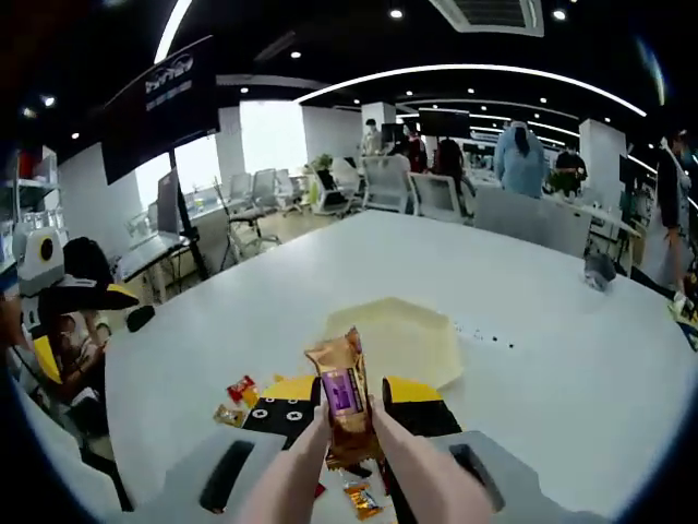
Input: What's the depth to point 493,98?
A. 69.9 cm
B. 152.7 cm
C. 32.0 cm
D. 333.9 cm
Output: D
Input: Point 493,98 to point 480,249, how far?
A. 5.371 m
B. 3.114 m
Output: A
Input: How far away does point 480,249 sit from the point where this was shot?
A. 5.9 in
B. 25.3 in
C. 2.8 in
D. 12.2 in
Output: B
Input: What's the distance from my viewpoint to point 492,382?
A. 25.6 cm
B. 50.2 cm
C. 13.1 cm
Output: A
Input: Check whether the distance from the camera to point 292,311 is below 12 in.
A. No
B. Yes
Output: A
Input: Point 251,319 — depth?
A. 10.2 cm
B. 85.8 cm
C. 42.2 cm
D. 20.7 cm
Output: C
